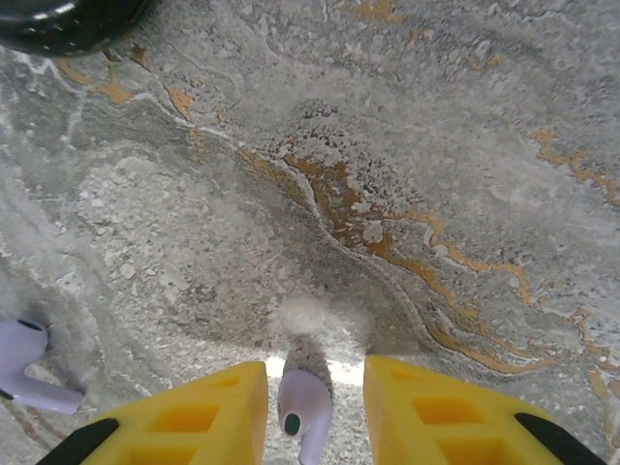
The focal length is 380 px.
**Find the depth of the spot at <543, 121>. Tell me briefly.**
82 millimeters or so.

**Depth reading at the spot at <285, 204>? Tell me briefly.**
Around 92 millimeters.

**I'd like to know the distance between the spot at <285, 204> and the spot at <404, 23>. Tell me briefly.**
Around 47 millimeters.

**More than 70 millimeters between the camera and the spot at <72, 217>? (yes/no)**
Yes

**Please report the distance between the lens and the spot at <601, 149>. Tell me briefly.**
I'd estimate 83 millimeters.

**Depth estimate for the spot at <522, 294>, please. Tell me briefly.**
Looks like 94 millimeters.

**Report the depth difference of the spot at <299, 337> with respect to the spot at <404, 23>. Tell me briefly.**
22 millimeters more distance.

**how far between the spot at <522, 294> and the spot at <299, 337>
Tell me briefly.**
About 58 millimeters.

